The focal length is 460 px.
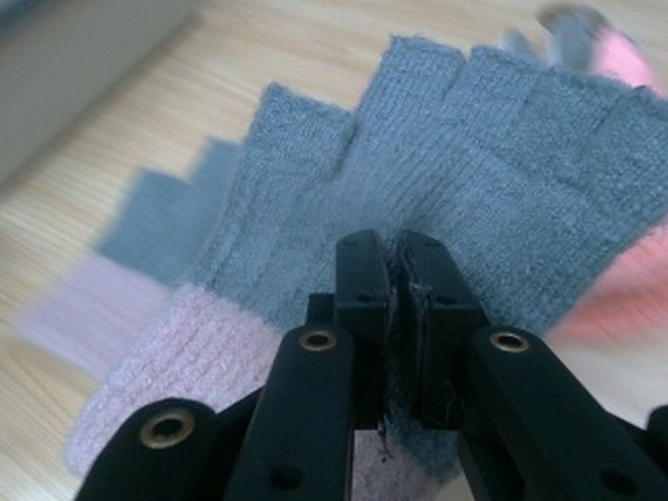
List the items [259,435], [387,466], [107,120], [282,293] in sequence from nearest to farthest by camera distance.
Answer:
[259,435] → [387,466] → [282,293] → [107,120]

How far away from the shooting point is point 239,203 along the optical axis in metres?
0.157

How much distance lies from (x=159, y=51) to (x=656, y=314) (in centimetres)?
37.0

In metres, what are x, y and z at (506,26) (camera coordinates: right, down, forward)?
(0.133, -0.173, 0.346)

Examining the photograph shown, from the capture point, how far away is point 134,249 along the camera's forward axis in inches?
9.55

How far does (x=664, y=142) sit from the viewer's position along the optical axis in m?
0.095

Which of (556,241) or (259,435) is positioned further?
(556,241)

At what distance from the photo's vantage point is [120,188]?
0.929ft

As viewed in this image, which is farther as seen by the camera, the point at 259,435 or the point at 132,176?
the point at 132,176

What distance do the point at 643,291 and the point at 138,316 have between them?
0.237 metres

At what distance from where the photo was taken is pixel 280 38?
0.357 m

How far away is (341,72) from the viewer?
330 millimetres

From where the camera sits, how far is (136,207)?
26.2 centimetres

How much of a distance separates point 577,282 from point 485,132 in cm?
4.9

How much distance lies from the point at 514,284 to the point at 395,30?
306 mm

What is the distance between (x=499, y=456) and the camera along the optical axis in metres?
0.066

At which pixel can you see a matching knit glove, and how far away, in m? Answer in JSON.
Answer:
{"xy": [483, 147], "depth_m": 0.122}

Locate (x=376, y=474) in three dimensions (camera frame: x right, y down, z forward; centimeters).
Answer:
(0.9, 4.6, 9.3)
